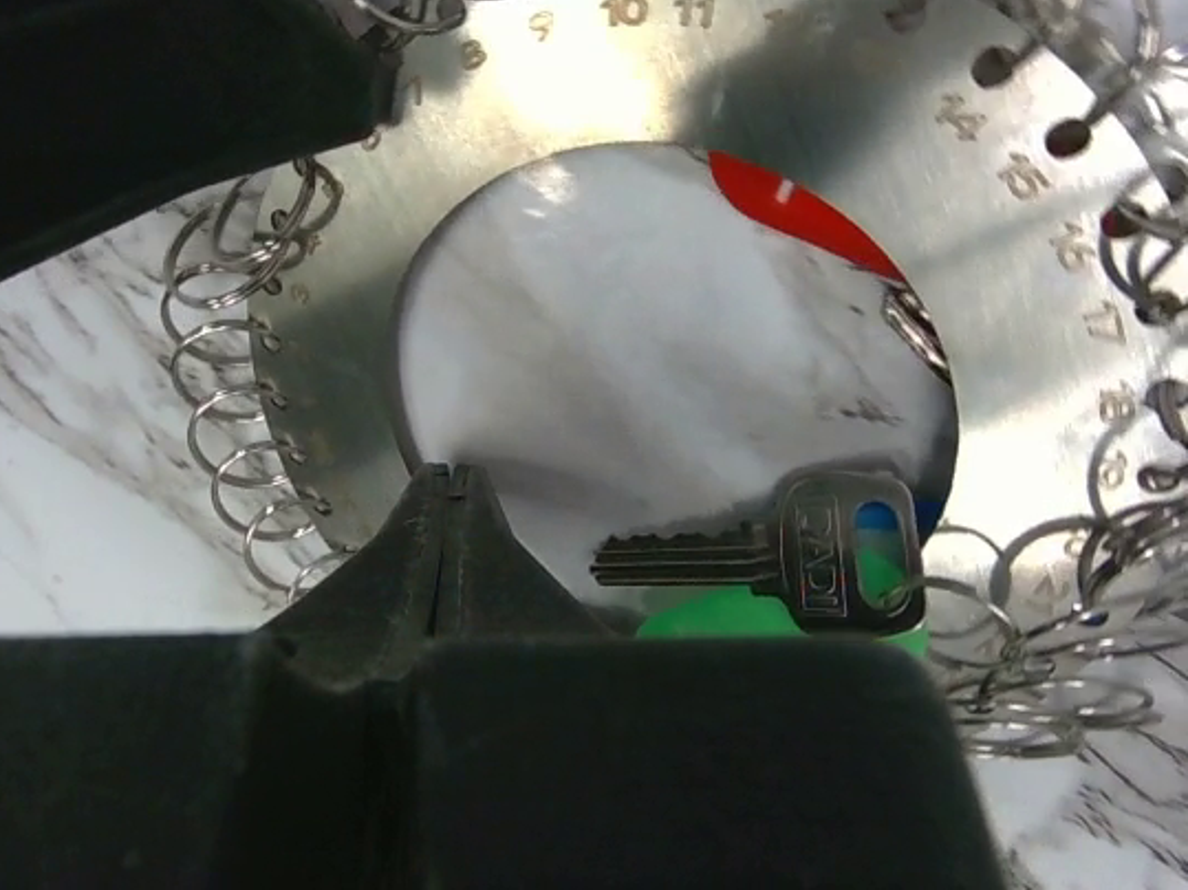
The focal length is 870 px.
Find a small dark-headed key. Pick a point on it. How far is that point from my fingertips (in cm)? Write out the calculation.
Where the fingertips would meet: pixel (453, 480), depth ≈ 14.9 cm
Small dark-headed key: pixel (798, 558), depth ≈ 12.9 cm
Ahead = object depth - fingertip depth = 12.9 - 14.9 = -2.0 cm
Right of the fingertips ≈ 5.2 cm
Down from the fingertips ≈ 0.9 cm
Straight-line distance = sqrt(ahead^2 + right^2 + down^2) = sqrt((-2.0)^2 + 5.2^2 + 0.9^2) = 5.6 cm
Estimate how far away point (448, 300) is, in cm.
14.1
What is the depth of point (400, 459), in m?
0.156
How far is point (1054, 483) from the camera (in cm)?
11.8
